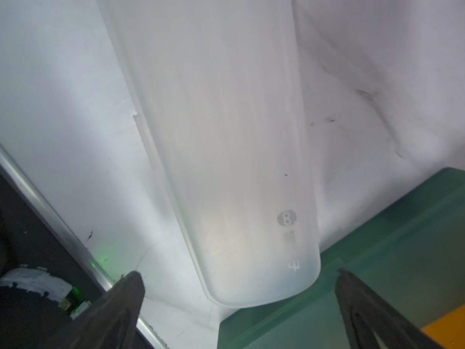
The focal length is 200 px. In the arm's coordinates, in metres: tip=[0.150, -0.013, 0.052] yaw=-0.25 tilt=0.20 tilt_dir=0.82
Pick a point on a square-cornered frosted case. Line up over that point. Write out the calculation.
Square-cornered frosted case: pixel (246, 202)
Where the gripper would land: (240, 253)
Error right in the image ≈ 0.004 m
Error up in the image ≈ 0.029 m
Image right, in the arm's axes = (cos(yaw), sin(yaw)) = (cos(-0.25), sin(-0.25)) = (0.969, -0.247)
Image up, in the arm's axes = (-sin(yaw), cos(yaw)) = (0.247, 0.969)
Move = error right × image right + error up × image up = 0.004 × (0.969, -0.247) + 0.029 × (0.247, 0.969) = (0.011, 0.027) m
New position = tip + move = (0.150, -0.013) + (0.011, 0.027) = (0.161, 0.014) m
Length of the move = √(0.011² + 0.027²) = 0.029 m
Lined up before the move (within 0.02 m)? 0.029 ≥ 0.02, so no
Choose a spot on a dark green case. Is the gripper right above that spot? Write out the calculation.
Dark green case: pixel (442, 246)
Where the gripper would land: (240, 253)
Error right in the image ≈ 0.110 m
Error up in the image ≈ 0.007 m
Image right, in the arm's axes = (cos(yaw), sin(yaw)) = (cos(-0.25), sin(-0.25)) = (0.969, -0.247)
Image up, in the arm's axes = (-sin(yaw), cos(yaw)) = (0.247, 0.969)
Move = error right × image right + error up × image up = 0.110 × (0.969, -0.247) + 0.007 × (0.247, 0.969) = (0.108, -0.020) m
New position = tip + move = (0.150, -0.013) + (0.108, -0.020) = (0.258, -0.033) m
Length of the move = √(0.108² + (-0.020)²) = 0.110 m
Lined up (within 0.02 m)? 0.110 ≥ 0.02, so no
